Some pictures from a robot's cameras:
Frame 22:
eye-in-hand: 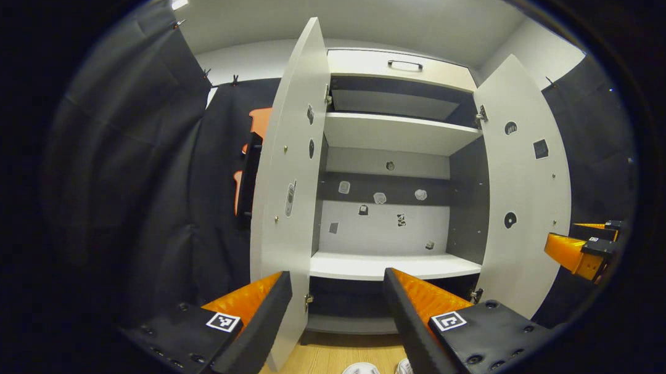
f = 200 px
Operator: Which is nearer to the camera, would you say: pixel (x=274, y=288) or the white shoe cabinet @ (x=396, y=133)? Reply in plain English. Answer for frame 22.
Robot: That's pixel (x=274, y=288).
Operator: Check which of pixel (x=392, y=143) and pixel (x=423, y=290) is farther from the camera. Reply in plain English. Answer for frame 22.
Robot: It would be pixel (x=392, y=143).
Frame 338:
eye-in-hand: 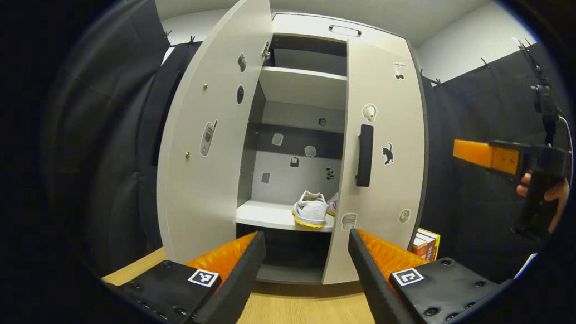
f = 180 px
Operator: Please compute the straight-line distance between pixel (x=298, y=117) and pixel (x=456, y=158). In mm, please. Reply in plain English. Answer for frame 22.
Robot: Looks like 626 millimetres.
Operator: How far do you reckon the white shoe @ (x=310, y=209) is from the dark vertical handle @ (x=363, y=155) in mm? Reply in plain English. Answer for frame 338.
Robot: That's roughly 189 millimetres.
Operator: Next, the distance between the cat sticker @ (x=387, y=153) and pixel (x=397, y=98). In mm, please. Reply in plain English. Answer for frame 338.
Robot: Around 182 millimetres, point to point.
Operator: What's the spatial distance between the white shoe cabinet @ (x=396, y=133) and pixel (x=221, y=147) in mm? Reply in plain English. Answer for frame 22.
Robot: The distance is about 924 millimetres.
